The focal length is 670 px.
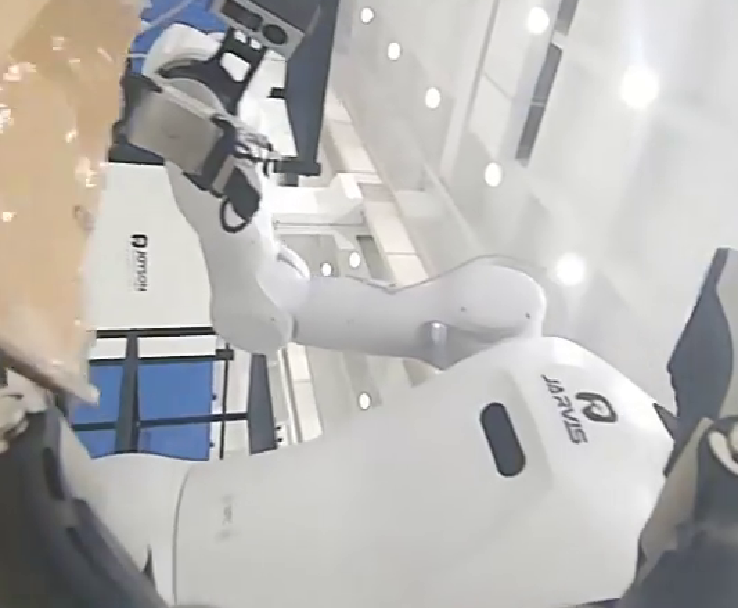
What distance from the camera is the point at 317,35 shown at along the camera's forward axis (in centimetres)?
106.9

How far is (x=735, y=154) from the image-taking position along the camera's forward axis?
4370mm

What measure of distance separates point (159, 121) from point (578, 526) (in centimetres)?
39.5

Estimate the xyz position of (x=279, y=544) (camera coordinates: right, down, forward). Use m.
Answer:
(-0.068, 0.181, 0.525)

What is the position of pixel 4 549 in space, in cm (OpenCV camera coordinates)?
(-4.1, 2.7, 7.8)

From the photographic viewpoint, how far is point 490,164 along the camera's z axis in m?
6.36

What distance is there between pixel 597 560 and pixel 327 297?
0.40 meters

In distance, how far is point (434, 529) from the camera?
0.51 meters

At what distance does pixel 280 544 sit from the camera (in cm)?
52.5

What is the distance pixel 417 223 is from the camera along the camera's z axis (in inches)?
264.25

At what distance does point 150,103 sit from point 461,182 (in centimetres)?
638.1

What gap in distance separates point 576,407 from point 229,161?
0.32 metres

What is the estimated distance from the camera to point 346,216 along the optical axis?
21.908 feet

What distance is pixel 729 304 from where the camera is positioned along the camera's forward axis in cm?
10.3

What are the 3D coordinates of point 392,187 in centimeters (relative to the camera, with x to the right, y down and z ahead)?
(24.9, -123.2, 697.4)

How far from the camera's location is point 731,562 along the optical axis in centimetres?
7.2
